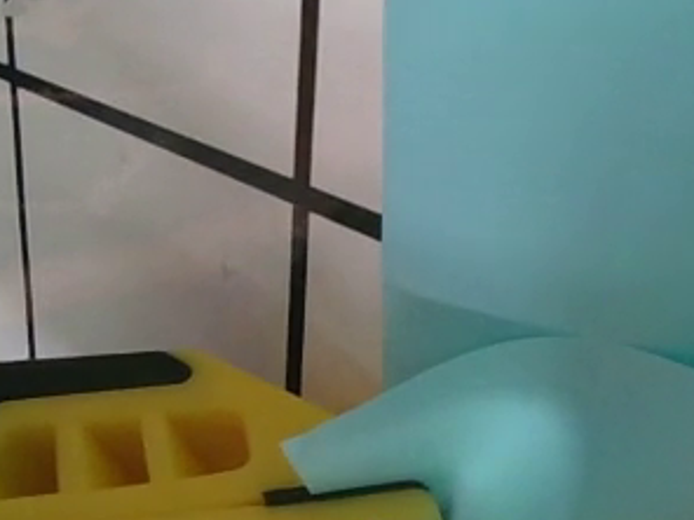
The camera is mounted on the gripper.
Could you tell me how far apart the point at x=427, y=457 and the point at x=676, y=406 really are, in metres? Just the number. 0.032
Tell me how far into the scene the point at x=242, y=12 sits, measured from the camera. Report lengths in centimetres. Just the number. 14.0
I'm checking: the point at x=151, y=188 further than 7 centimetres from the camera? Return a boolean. true
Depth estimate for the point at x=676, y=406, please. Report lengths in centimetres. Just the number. 9.9
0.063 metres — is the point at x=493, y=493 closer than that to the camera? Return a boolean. false
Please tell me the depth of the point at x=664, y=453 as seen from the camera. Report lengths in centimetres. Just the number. 10.1
